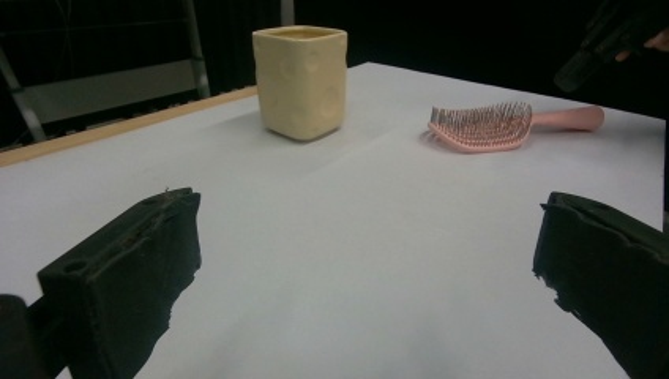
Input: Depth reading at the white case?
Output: I'd need a view that shows the white case, and this one doesn't.
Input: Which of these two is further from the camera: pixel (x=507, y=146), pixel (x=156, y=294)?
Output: pixel (x=507, y=146)
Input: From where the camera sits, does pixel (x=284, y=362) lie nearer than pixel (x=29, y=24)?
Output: yes
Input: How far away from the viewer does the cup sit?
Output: around 0.344 m
